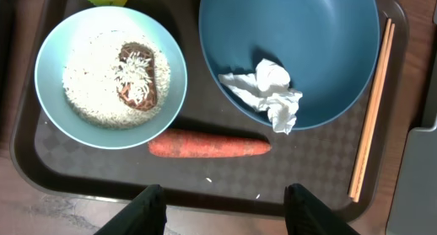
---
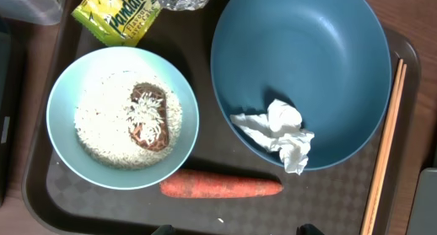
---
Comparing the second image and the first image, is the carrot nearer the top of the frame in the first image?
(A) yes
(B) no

A

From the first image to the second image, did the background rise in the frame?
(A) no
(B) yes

A

